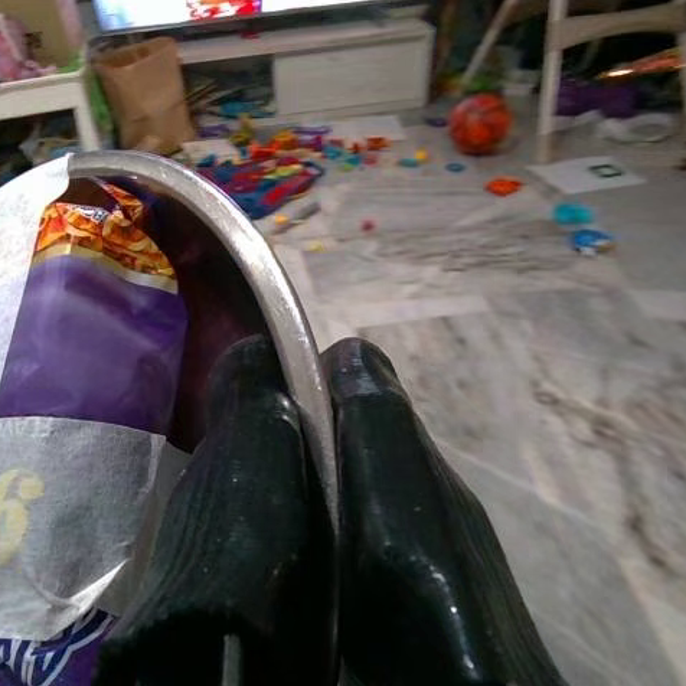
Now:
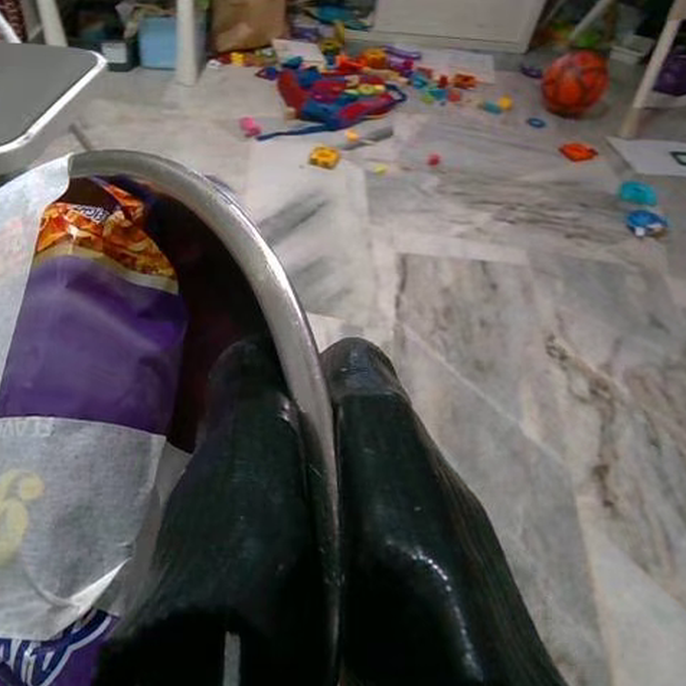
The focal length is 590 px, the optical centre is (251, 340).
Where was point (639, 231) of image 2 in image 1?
[586, 250]
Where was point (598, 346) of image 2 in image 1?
[586, 380]
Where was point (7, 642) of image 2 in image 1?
moved
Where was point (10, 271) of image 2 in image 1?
moved
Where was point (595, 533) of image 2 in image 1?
[656, 602]
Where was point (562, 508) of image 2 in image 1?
[609, 579]
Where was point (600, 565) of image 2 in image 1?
[675, 642]
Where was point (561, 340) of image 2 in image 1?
[547, 383]
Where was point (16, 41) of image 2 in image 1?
out of view
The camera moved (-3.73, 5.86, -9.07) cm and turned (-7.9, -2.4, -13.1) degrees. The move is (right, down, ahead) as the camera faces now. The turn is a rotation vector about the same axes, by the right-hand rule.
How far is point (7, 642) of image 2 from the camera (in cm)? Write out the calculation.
Same point in image 1: it moved, so can't triangulate
Estimated depth ≈ 9.0 cm
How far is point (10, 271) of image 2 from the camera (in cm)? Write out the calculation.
Same point in image 1: it moved, so can't triangulate
Estimated depth ≈ 11.6 cm
